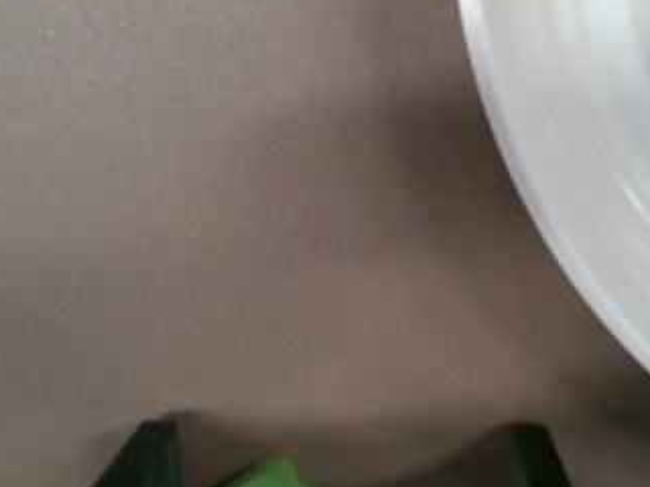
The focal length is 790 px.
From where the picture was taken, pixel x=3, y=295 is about 15.9 cm away.
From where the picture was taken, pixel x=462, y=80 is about 13.8 cm away.
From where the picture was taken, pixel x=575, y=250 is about 11.2 cm away.
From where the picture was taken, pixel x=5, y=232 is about 15.6 cm away.
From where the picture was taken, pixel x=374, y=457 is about 15.5 cm away.
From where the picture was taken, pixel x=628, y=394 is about 14.6 cm away.
